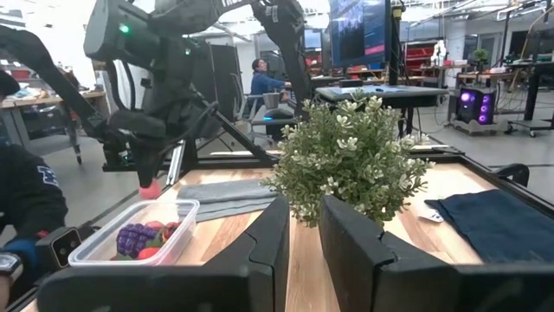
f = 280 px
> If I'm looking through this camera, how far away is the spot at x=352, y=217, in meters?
It's about 0.083 m away.
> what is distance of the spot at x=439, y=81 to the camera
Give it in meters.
The spot at x=439, y=81 sits about 4.473 m away.
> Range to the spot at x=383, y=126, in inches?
Close to 11.7 in.
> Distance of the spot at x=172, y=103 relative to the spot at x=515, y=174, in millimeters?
Roughly 669 mm.
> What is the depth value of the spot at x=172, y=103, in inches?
Somewhere near 14.6 in.
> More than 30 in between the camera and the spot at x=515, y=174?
Nope.
